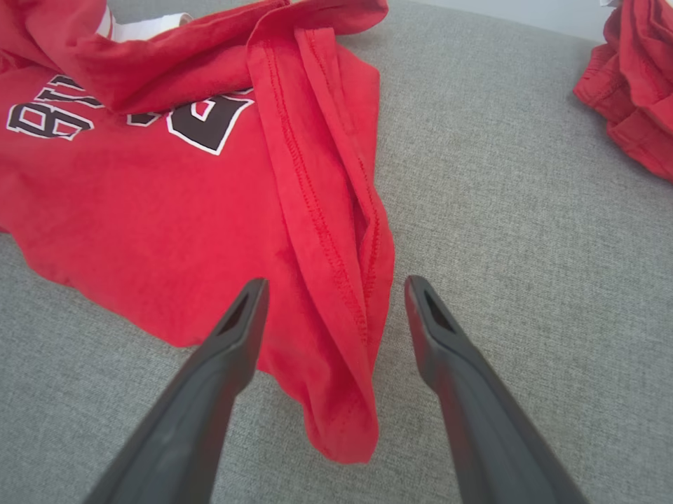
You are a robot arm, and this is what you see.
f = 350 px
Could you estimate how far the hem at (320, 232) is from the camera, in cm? Depth: 14.5 cm.
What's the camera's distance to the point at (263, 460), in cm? Maybe 14.0 cm.
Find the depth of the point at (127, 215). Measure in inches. Roughly 6.9 in from the viewpoint.
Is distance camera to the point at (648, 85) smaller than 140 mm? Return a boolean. False
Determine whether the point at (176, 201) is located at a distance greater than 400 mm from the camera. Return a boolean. False
